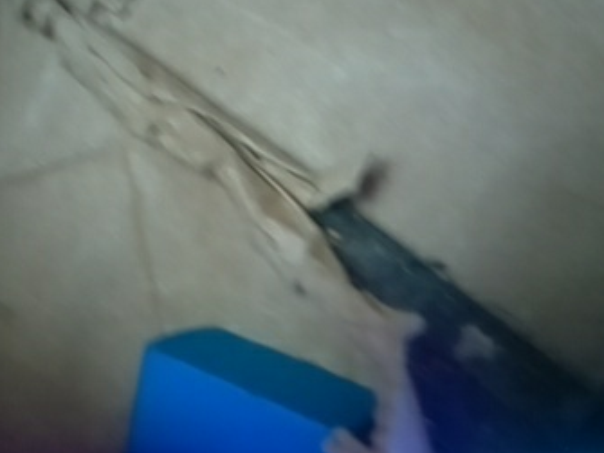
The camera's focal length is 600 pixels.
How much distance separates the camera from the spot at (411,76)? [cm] 9.0 cm.
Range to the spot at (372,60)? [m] 0.091 m.
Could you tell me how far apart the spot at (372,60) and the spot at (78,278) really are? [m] 0.060 m.
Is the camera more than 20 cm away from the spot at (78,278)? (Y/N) N.
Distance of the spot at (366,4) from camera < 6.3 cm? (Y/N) N.
